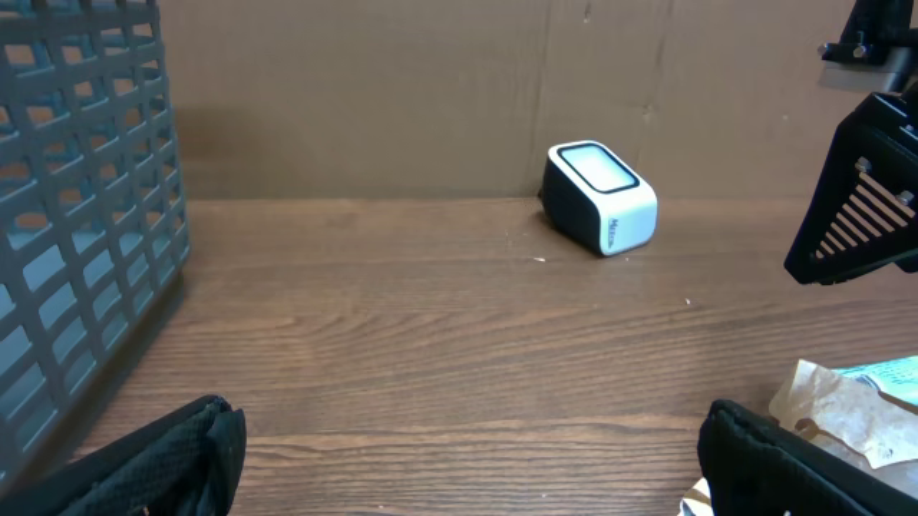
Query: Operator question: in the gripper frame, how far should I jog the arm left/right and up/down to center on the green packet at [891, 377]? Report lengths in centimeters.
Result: 29.3 cm right, then 13.8 cm down.
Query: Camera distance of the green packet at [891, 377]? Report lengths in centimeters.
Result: 31.3 cm.
